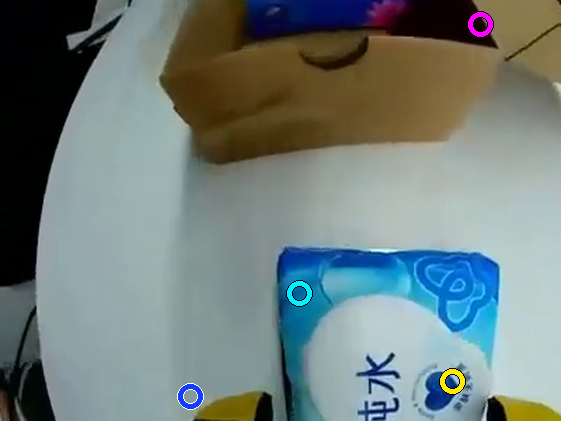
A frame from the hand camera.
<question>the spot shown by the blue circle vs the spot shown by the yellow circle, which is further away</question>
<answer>The spot shown by the blue circle, it's more distant.</answer>
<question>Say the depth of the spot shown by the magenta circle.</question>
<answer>10.5 centimetres, roughly.</answer>
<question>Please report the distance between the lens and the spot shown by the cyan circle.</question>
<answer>The camera is 11.0 centimetres from the spot shown by the cyan circle.</answer>
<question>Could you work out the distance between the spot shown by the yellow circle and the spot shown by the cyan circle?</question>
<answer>Around 6.9 centimetres, point to point.</answer>
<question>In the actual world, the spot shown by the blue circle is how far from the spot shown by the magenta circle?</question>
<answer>My estimate is 27.9 centimetres.</answer>
